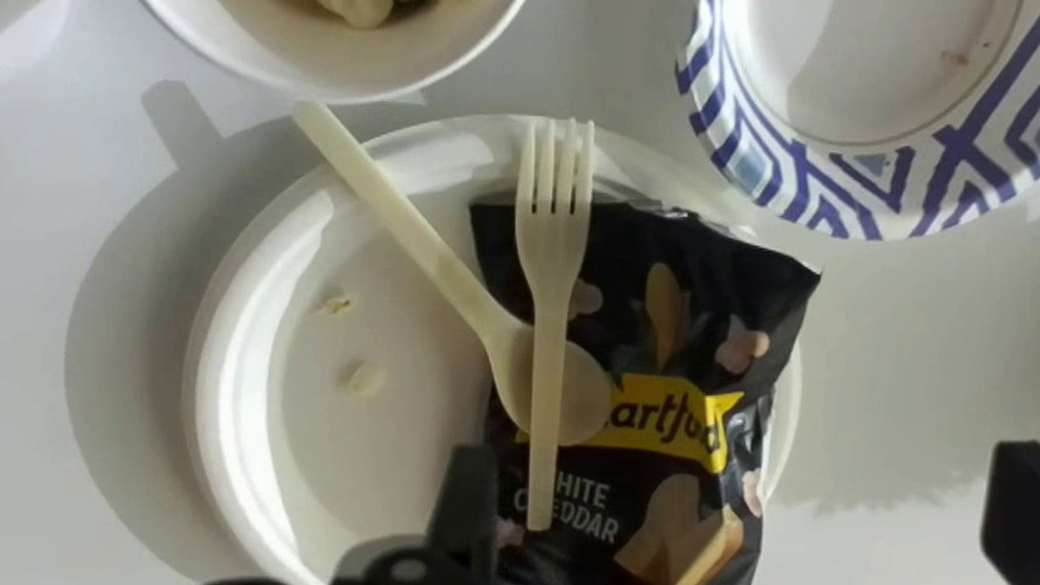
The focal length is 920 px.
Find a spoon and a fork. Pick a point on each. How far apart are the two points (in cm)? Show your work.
Spoon: at (499, 328), depth ≈ 31.2 cm
Fork: at (556, 187), depth ≈ 30.1 cm
Difference in the image plane ≈ 4.9 cm
Depth difference = 31.2 − 30.1 = 1.1 cm
Straight-line distance = √(difference in the image plane² + depth difference²) = √(4.9² + 1.1²) = 5.0 cm
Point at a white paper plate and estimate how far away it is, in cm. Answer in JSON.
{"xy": [321, 460], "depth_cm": 35.8}
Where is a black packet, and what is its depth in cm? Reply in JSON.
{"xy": [690, 300], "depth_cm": 29.9}
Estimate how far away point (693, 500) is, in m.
0.32
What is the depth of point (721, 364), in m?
0.30
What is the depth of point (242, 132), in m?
0.30
